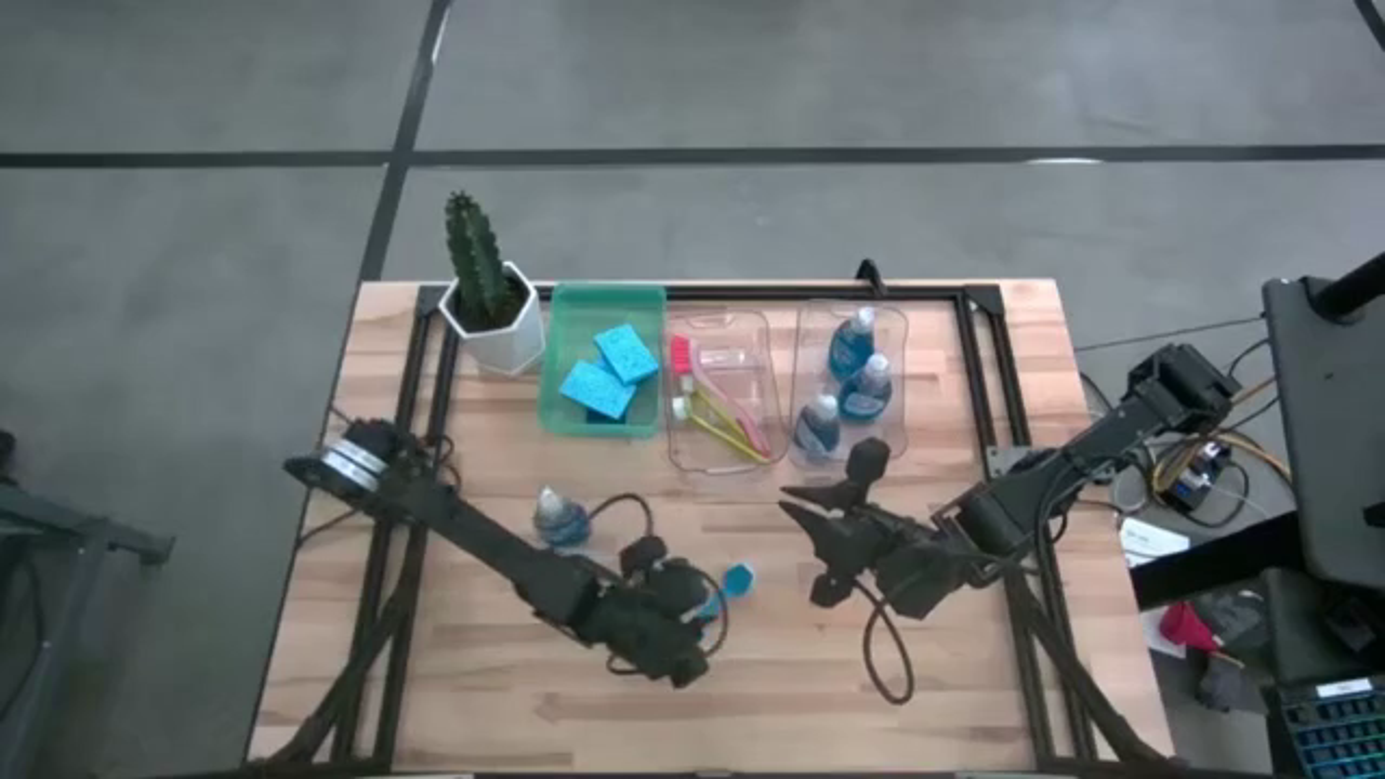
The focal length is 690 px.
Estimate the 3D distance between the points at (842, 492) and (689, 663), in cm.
27.3
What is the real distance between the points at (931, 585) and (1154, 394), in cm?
27.9
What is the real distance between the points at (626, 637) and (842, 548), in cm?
23.5
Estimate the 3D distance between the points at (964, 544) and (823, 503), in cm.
15.1
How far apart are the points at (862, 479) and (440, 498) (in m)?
0.423
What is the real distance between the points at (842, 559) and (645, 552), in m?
0.293
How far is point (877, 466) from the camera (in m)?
0.724
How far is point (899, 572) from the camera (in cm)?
62.5
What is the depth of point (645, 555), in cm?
87.9
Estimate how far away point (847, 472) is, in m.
0.720
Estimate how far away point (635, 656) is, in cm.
70.5
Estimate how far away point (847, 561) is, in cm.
68.1
